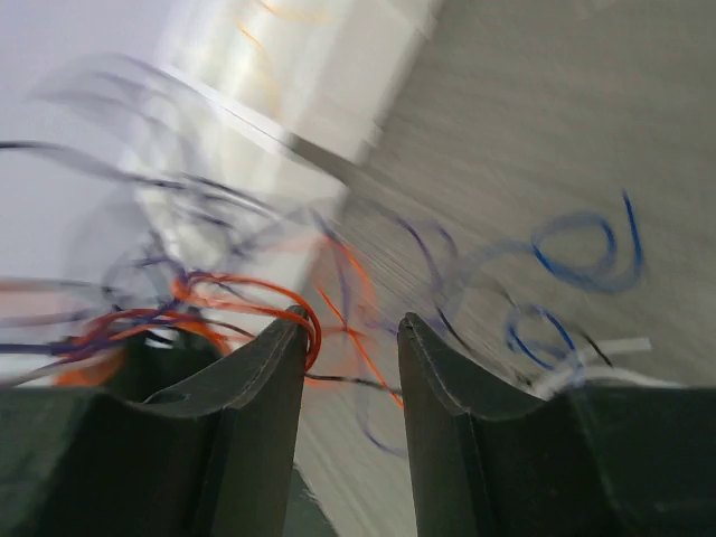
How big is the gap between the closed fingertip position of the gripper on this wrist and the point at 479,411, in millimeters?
85

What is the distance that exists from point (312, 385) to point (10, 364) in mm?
231

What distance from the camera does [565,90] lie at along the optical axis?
0.805 feet

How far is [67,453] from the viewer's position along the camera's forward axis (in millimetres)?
33

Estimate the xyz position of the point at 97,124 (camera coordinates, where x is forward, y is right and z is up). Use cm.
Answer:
(56.4, -34.1, 18.6)

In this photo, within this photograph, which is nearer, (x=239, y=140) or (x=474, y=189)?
(x=474, y=189)

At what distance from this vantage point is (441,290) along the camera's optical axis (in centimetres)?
28.1

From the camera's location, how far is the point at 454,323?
0.27m

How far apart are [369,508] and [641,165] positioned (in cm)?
25.9

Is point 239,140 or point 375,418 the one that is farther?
point 239,140

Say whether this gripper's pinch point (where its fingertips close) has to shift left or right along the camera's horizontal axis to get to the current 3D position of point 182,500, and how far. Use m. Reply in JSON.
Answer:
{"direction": "left", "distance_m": 0.019}

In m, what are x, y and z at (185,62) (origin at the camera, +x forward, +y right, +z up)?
(0.548, -0.220, 0.260)

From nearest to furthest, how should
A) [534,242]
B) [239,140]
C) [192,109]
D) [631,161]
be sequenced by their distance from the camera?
[631,161]
[534,242]
[239,140]
[192,109]

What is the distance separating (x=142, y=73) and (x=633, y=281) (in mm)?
602

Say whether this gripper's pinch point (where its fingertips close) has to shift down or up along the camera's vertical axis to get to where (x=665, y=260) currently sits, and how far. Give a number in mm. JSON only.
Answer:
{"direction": "up", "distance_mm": 22}

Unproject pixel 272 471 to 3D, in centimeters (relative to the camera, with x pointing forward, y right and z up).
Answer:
(9.2, -1.8, -4.3)

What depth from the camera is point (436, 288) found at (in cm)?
28.3

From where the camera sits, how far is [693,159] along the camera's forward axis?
19.7 cm

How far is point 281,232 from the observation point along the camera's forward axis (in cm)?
33.8

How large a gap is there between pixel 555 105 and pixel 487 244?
0.286 ft

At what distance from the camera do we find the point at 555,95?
24.9 centimetres

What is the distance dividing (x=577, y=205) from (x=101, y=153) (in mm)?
594

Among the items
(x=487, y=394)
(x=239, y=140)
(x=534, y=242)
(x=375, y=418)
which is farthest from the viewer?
(x=239, y=140)

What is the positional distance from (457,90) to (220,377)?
275 mm

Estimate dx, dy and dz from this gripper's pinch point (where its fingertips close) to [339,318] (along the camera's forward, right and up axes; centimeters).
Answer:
(19.4, -1.3, -2.1)

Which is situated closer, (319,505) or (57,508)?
(57,508)

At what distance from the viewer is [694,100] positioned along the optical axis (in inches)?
7.89
